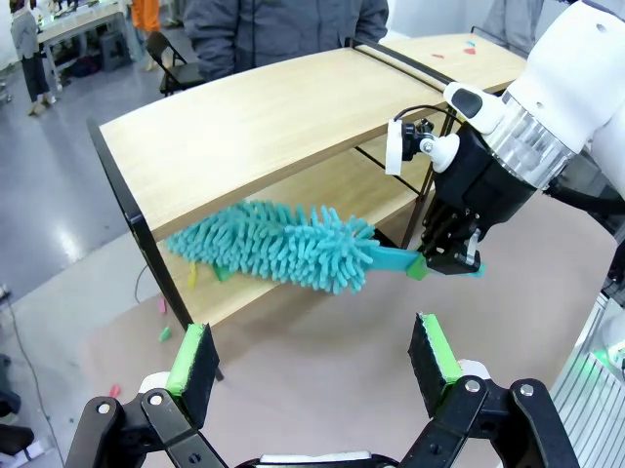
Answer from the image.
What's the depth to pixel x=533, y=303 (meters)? Approximately 0.62m.
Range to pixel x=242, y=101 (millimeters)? That's 372mm.
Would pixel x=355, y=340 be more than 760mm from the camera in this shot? No.
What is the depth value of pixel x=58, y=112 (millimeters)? Maybe 2539mm.
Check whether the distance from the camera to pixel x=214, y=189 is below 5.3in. No.
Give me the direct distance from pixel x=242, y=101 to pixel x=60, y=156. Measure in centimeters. About 254cm, straight-line.
